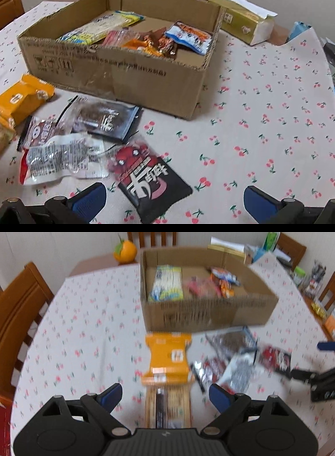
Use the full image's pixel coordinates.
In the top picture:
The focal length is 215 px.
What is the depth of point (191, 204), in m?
0.20
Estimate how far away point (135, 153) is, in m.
0.20
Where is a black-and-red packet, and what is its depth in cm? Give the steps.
Position in the image: (151, 180)
Endpoints: (121, 146), (169, 208)
Size in the image = √((169 - 121)² + (208 - 146)²) = 78 px
Physical size ≈ 7.5 cm
Distance = focal length · physical size / size in the image = 215 · 7.5 / 78 = 20.7 cm
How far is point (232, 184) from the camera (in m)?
0.21
